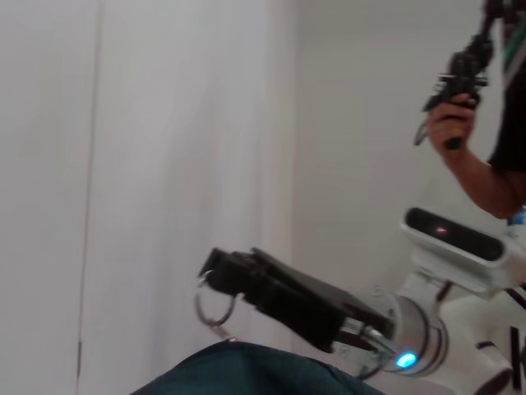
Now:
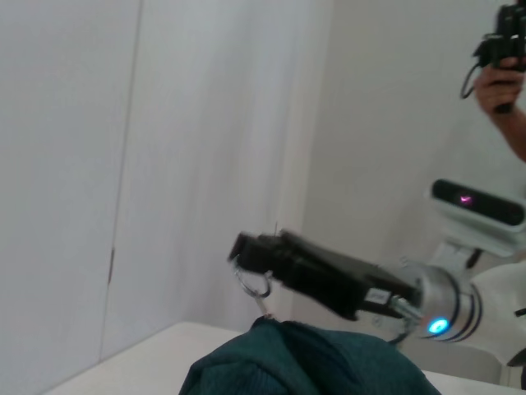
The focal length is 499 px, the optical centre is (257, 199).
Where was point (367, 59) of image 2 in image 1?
[331, 129]
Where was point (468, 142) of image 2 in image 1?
[439, 196]
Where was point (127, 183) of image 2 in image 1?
[91, 270]
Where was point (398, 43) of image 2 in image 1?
[357, 111]
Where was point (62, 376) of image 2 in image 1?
out of view
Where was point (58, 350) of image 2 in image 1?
out of view
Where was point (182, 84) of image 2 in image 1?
[142, 169]
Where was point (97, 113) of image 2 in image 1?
[53, 204]
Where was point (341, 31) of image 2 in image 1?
[303, 107]
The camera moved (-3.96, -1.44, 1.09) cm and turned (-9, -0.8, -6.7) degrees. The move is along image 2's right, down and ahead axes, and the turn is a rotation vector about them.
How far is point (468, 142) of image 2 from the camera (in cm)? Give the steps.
In image 1: (439, 196)
Lens distortion: small
With the camera's turn undone = (439, 196) rotated by (9, 0.8, 6.7) degrees = (453, 139)
Parallax in x = 453 - 468 = -15 px
Pixels from centre = 453 - 257 = 196 px
Depth = (focal length * move right - pixels from centre * move ahead) / parallax = (499 * (-3.96) - 196 * 1.09) / (-15) = (-1976.04 - 213.64) / (-15) = -2189.68 / (-15) = 146.0 cm
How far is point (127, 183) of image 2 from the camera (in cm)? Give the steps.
In image 1: (91, 270)
Lens distortion: small
With the camera's turn undone = (91, 270) rotated by (9, 0.8, 6.7) degrees = (97, 172)
Parallax in x = 97 - 127 = -30 px
Pixels from centre = 97 - 257 = -160 px
Depth = (focal length * move right - pixels from centre * move ahead) / parallax = (499 * (-3.96) - (-160) * 1.09) / (-30) = (-1976.04 - (-174.4)) / (-30) = -1801.64 / (-30) = 60.1 cm
